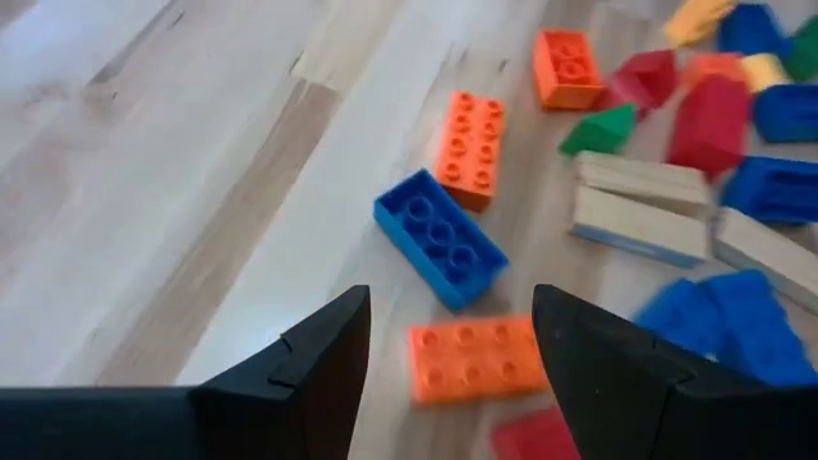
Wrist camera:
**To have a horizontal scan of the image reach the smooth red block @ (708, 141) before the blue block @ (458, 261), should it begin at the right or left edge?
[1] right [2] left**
[1] right

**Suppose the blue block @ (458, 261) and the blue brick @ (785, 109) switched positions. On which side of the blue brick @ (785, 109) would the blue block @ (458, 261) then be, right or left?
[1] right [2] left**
[1] right

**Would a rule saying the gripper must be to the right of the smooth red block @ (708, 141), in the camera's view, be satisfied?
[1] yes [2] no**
[2] no

